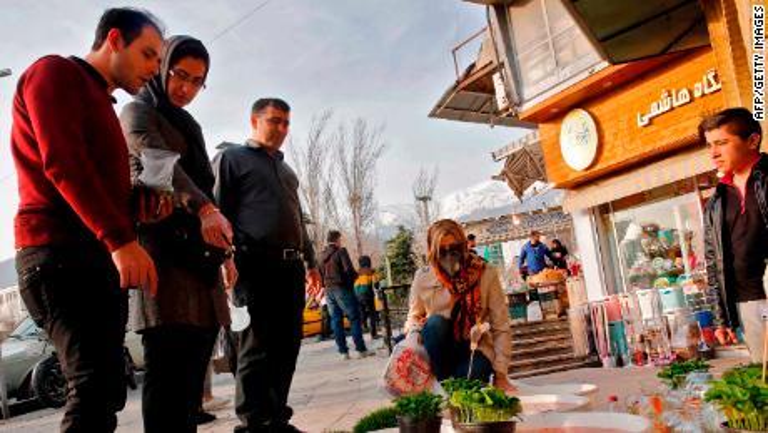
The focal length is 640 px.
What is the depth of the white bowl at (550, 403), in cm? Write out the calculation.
Edge pixels: (520, 405), (589, 399)
Physical span ≈ 34.4 cm
Span in the image = √((589 − 520)² + (405 − 399)²) = 69 px
Depth = focal length × physical span ÷ span in the image = 640 × 34.4 ÷ 69 = 319.1 cm
